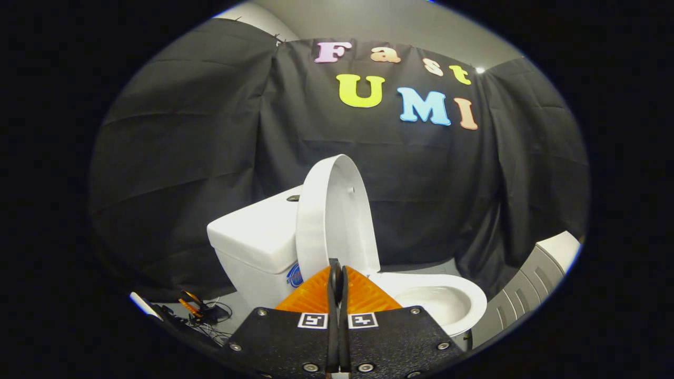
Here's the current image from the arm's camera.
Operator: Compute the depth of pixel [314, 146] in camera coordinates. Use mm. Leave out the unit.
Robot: 960
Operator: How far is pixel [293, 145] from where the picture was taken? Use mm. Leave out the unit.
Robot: 954
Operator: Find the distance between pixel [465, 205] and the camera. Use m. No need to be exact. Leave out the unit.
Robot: 1.01
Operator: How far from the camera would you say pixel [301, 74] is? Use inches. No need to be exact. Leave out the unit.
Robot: 33
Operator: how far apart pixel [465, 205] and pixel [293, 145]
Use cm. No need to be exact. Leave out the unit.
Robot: 125
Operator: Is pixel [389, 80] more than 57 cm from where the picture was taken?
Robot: Yep.
